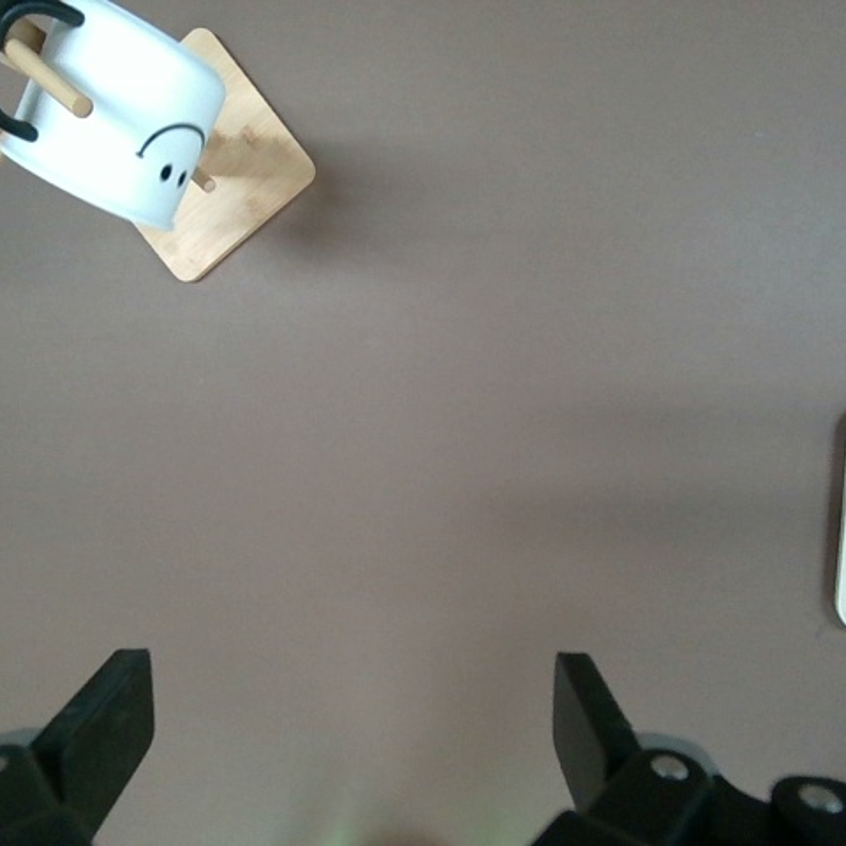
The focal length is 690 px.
What's the spacing between the jaw tips and the cup?
About 27.8 centimetres straight-line.
